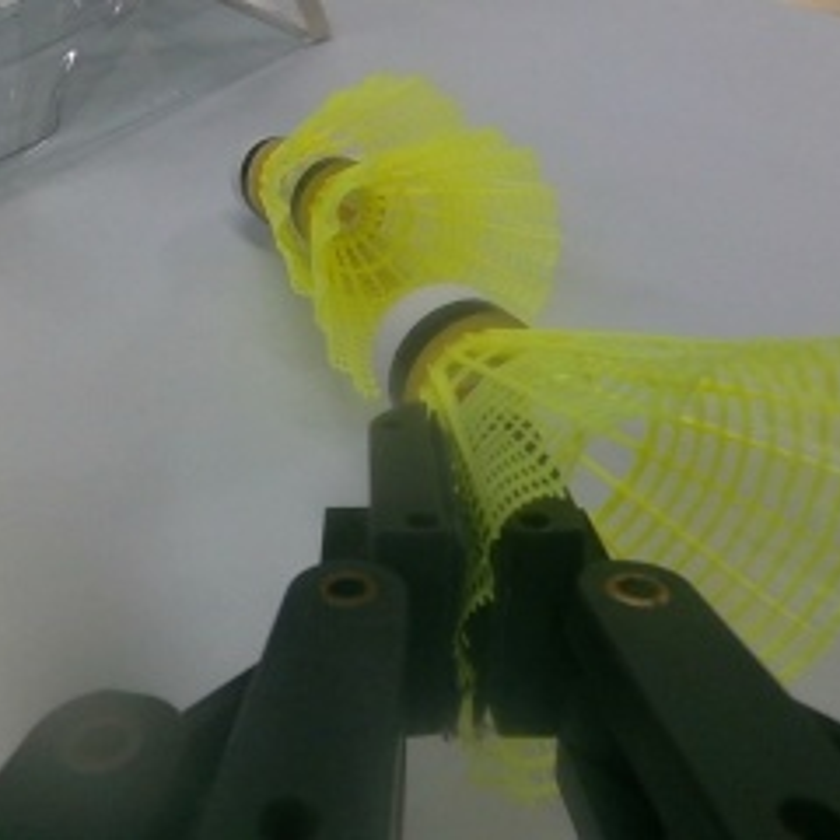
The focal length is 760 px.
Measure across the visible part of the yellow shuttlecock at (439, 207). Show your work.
True size ≈ 6.5 cm
Edge pixels: (292, 283), (535, 158)
Apparent size = √((535 - 292)² + (283 - 158)²) = 273 px
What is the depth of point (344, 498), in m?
0.174
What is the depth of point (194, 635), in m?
0.156
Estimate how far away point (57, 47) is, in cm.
36.4
